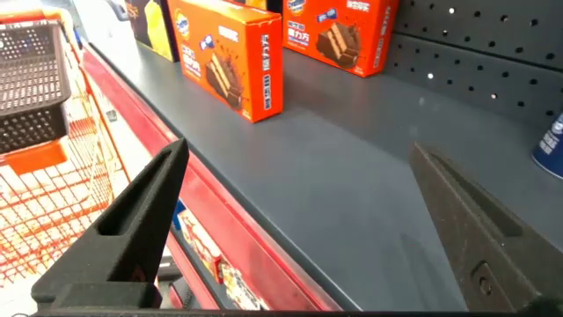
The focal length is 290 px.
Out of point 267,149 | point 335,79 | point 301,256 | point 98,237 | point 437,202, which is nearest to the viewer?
point 98,237

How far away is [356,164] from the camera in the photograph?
275 millimetres

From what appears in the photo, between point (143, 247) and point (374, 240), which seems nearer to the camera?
point (143, 247)

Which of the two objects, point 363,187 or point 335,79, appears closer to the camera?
point 363,187

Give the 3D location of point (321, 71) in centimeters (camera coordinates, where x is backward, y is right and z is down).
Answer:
(-42.2, 5.7, -12.5)

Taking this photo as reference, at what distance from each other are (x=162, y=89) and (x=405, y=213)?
1.093 ft

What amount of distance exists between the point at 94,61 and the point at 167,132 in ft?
0.910

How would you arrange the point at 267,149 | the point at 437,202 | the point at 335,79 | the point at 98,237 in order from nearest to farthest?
1. the point at 98,237
2. the point at 437,202
3. the point at 267,149
4. the point at 335,79

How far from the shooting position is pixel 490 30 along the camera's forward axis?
0.318 metres

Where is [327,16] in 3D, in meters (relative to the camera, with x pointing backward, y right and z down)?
(-0.430, 0.067, -0.211)

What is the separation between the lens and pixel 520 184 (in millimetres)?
258

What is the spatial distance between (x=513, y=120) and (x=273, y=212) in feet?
0.980

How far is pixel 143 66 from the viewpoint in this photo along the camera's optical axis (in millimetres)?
443

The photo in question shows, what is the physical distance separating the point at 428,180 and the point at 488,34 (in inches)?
12.27

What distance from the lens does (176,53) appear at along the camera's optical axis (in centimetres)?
45.2

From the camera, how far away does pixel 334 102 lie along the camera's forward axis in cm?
35.7

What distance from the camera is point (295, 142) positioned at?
0.300 meters

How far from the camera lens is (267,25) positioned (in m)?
0.279

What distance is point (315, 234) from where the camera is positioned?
0.220 meters

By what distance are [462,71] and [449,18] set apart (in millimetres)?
65

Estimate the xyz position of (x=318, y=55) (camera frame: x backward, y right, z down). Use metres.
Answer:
(-0.467, 0.059, -0.166)

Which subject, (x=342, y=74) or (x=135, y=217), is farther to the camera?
(x=342, y=74)

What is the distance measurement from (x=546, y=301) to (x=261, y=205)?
0.634ft
